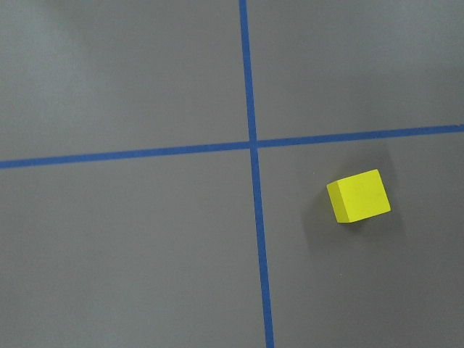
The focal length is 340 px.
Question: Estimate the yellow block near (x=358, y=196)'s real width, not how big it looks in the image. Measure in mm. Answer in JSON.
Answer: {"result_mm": 65}

